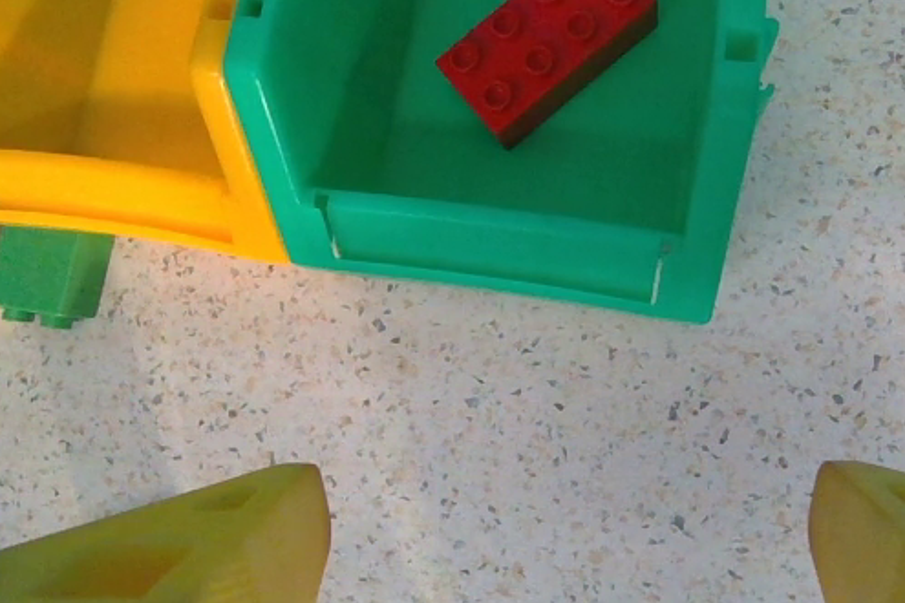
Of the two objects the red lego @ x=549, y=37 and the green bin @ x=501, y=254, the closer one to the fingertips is the green bin.
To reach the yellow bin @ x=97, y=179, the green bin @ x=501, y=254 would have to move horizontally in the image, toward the left.
